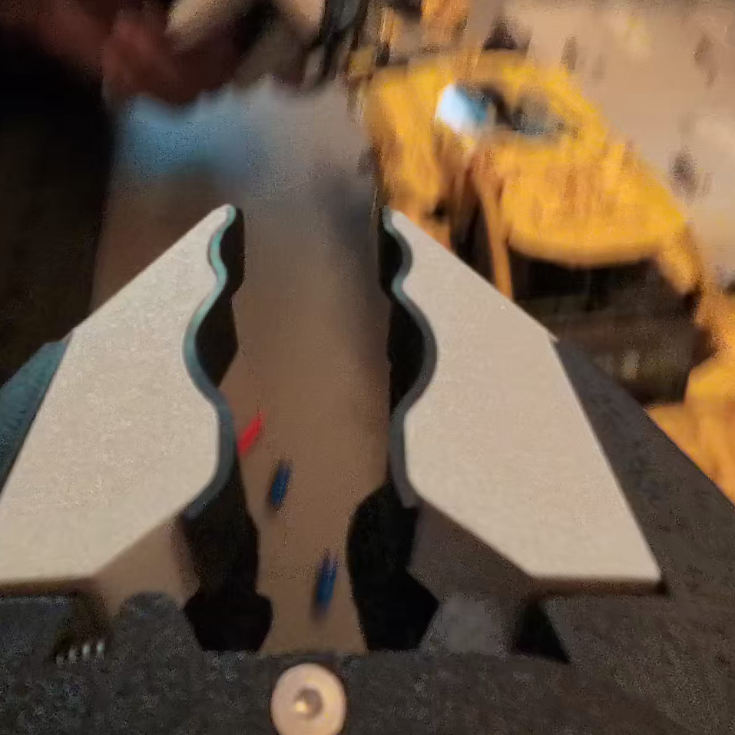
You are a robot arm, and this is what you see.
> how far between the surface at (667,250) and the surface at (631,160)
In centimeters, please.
roughly 4.1 cm
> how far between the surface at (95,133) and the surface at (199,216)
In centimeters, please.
roughly 7.5 cm
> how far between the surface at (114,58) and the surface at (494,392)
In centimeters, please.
roughly 26.4 cm
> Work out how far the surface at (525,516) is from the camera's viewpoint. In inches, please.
roughly 2.9 in
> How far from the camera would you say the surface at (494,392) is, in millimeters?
roughly 88 mm
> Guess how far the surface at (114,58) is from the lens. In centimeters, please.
roughly 26.0 cm
